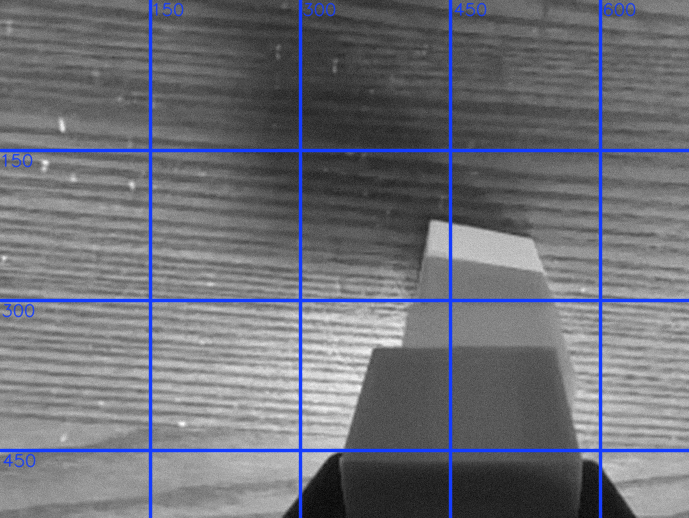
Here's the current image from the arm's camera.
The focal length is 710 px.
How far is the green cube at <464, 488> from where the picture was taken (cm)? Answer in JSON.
{"value_cm": 7.6}

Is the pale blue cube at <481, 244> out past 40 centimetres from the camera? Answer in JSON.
{"value": false}

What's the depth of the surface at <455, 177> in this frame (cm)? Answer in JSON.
{"value_cm": 17.0}

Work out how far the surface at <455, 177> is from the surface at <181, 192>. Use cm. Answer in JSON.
{"value_cm": 6.6}

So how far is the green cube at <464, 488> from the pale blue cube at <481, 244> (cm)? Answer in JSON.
{"value_cm": 9.1}

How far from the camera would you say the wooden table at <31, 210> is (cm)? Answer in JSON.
{"value_cm": 18.8}

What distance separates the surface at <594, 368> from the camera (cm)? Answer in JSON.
{"value_cm": 17.9}

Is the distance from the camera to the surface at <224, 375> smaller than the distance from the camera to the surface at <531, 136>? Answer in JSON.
{"value": false}

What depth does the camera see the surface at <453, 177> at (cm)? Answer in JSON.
{"value_cm": 17.0}

